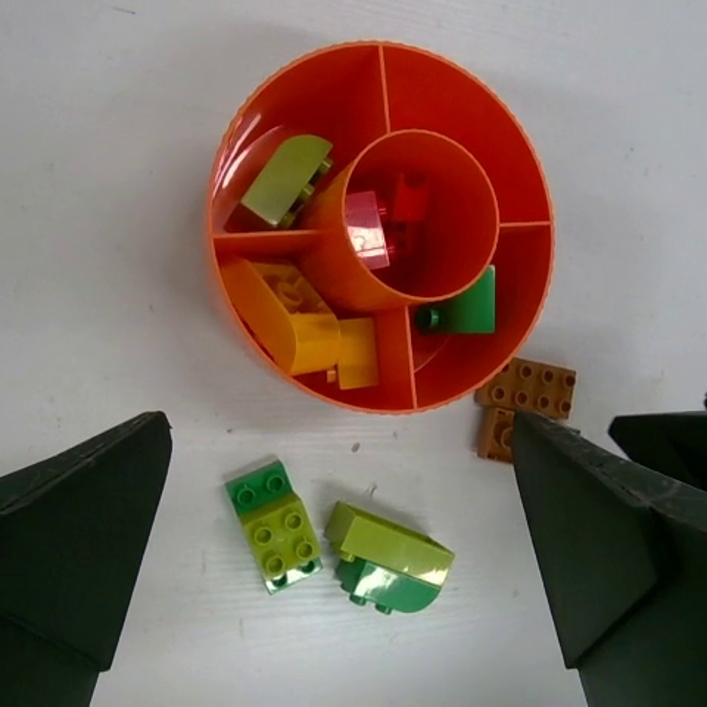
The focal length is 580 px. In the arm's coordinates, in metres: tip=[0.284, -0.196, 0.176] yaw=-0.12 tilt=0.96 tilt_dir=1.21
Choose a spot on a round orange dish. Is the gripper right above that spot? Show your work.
Round orange dish: at (402, 114)
Going straight down, the gripper lands at: (247, 401)
Error right in the image ≈ 0.064 m
Error up in the image ≈ 0.138 m
Image right, in the arm's axes = (cos(yaw), sin(yaw)) = (cos(-0.12), sin(-0.12)) = (0.993, -0.120)
Image up, in the arm's axes = (-sin(yaw), cos(yaw)) = (0.120, 0.993)
Move = error right × image right + error up × image up = 0.064 × (0.993, -0.120) + 0.138 × (0.120, 0.993) = (0.080, 0.129) m
Goal = tip + move = (0.284, -0.196) + (0.080, 0.129) = (0.364, -0.067) m
Length of the move = √(0.080² + 0.129²) = 0.152 m
Lined up (within 0.02 m)? 0.152 ≥ 0.02, so no
